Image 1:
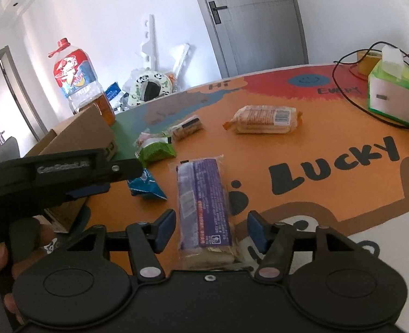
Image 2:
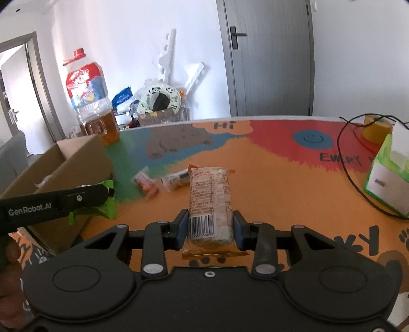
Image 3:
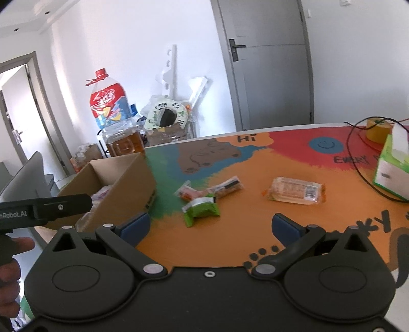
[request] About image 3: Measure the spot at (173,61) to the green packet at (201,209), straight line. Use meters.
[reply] Approximately 1.810 m
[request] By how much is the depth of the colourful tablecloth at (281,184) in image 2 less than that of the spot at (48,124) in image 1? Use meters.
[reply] 1.897 m
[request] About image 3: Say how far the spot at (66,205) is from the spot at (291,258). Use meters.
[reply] Approximately 0.175 m
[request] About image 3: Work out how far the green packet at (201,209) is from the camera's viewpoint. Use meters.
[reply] Approximately 0.302 m
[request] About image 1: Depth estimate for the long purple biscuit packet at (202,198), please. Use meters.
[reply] Approximately 0.145 m
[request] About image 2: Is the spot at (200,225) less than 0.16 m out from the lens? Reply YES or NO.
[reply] YES
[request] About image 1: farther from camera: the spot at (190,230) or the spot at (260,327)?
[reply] The spot at (190,230)
